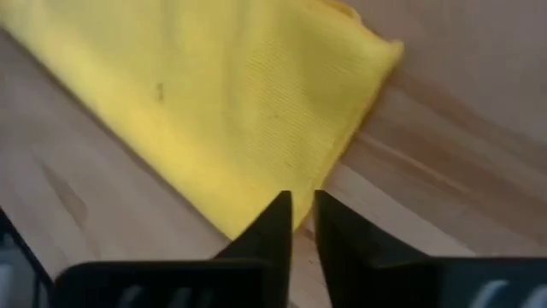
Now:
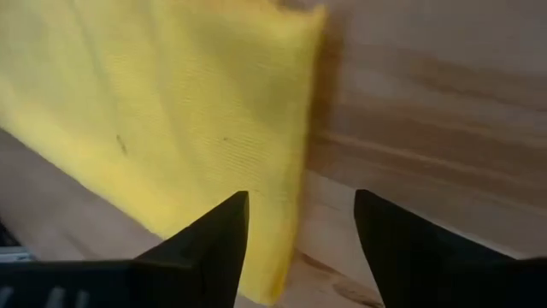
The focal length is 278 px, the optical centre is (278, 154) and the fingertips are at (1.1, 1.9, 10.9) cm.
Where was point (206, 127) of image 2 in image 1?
[261, 102]
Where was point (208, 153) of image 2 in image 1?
[251, 122]
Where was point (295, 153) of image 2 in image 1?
[339, 144]
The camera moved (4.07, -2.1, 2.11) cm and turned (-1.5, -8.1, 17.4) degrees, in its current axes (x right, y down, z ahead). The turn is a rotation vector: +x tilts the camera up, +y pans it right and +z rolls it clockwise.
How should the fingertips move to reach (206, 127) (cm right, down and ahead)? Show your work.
In image 1: (261, 102)
Lens distortion: small
With the camera's turn undone = (261, 102) rotated by (1.5, 8.1, -17.4) degrees = (284, 96)
Parallax in x = 284 - 206 = 78 px
Pixels from centre = 284 - 278 = 6 px
Depth = (focal length · move right - pixels from centre · move ahead) / parallax = (278 · 4.07 - 6 · 2.11) / 78 = (1131.46 - 12.66) / 78 = 1118.8 / 78 = 14.3 cm
Right of the camera = (x - centre x) · depth / focal length = (206 - 278) · 14.3 / 278 = -3.7 cm
Down from the camera = (y - centre y) · depth / focal length = (127 - 154) · 14.3 / 278 = -1.4 cm
Offset = (right, down, depth) - fingertips = (-3.7, -1.4, 14.3) - (1.1, 1.9, 10.9) = (-4.8, -3.3, 3.4) cm
Between the fingers? no
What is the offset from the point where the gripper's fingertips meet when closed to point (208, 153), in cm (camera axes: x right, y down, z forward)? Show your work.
In image 1: (251, 122)
Lens distortion: small
With the camera's turn undone = (251, 122) rotated by (1.5, 8.1, -17.4) degrees = (280, 119)
Parallax in x = 280 - 208 = 72 px
Pixels from centre = 280 - 278 = 2 px
Depth = (focal length · move right - pixels from centre · move ahead) / parallax = (278 · 4.07 - 2 · 2.11) / 72 = (1131.46 - 4.22) / 72 = 1127.24 / 72 = 15.7 cm
Right of the camera = (x - centre x) · depth / focal length = (208 - 278) · 15.7 / 278 = -4.0 cm
Down from the camera = (y - centre y) · depth / focal length = (153 - 154) · 15.7 / 278 = -0.1 cm
Offset = (right, down, depth) - fingertips = (-4.0, -0.1, 15.7) - (1.1, 1.9, 10.9) = (-5.1, -2.0, 4.8) cm
Between the fingers? no
